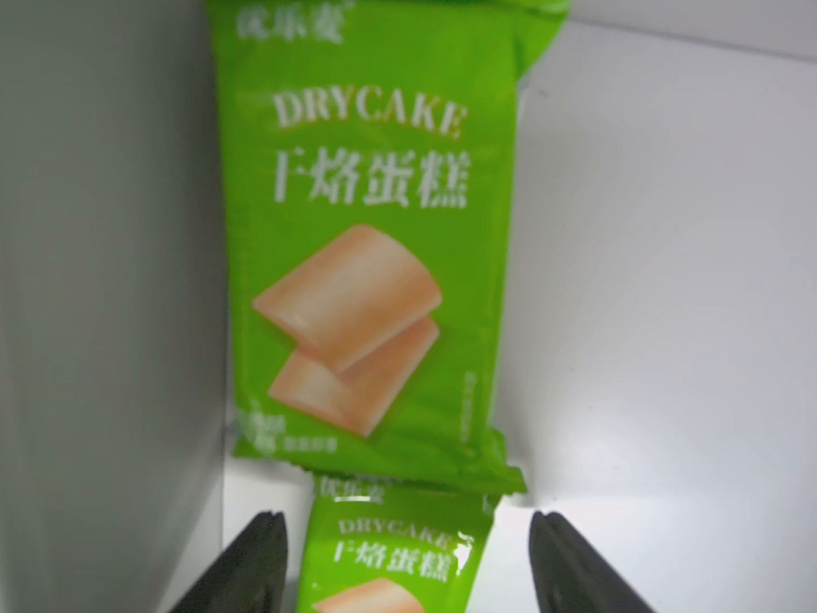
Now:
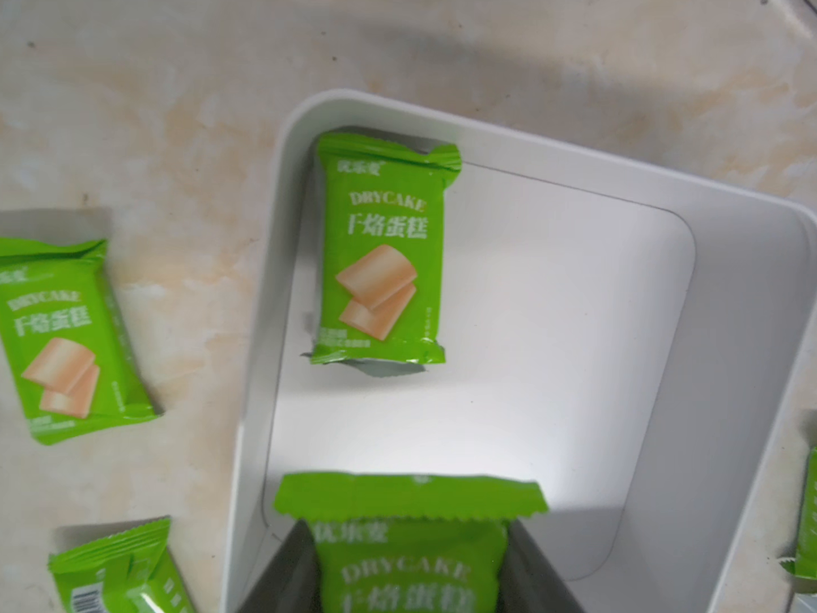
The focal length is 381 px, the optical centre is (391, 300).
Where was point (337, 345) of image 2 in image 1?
[267, 447]
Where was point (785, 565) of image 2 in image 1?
out of view
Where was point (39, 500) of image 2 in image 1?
out of view
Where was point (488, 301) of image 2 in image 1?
[599, 324]
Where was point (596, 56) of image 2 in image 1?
out of view
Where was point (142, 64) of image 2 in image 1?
out of view
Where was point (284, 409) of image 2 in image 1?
[239, 484]
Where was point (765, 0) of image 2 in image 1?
out of view
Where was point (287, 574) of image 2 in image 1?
on the gripper
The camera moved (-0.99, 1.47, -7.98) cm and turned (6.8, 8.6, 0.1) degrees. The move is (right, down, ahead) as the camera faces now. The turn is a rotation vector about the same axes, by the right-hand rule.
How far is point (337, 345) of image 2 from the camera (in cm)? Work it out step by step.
Match in image 1: (267, 447)
Lens distortion: small, but non-square pixels can throw off triangulation
Depth by eye ≈ 13.7 cm
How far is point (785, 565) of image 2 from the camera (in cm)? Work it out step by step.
Match in image 1: out of view, so can't triangulate
Depth by eye ≈ 20.4 cm
